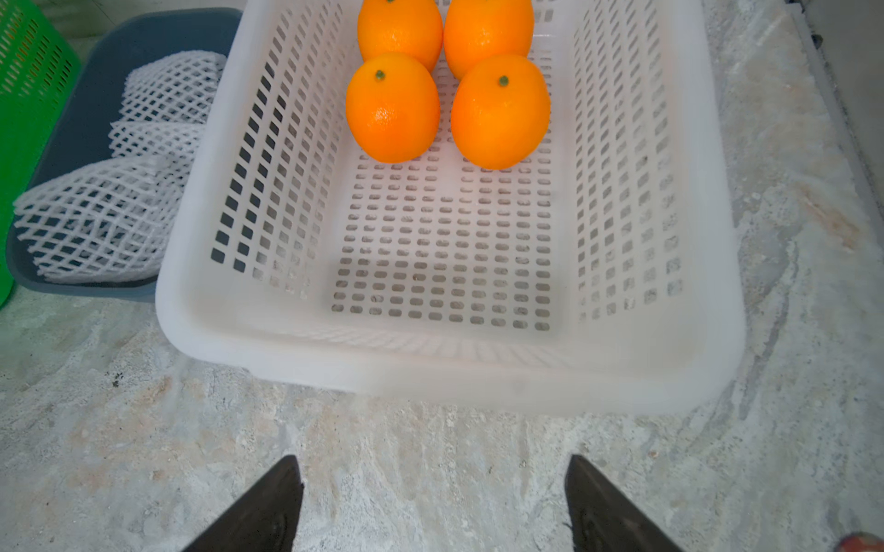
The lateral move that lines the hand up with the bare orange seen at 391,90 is 3cm left.
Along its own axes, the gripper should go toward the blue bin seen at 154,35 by 25cm left and 16cm up.
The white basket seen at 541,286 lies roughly 18cm from the fingertips.
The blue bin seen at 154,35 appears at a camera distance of 29cm.
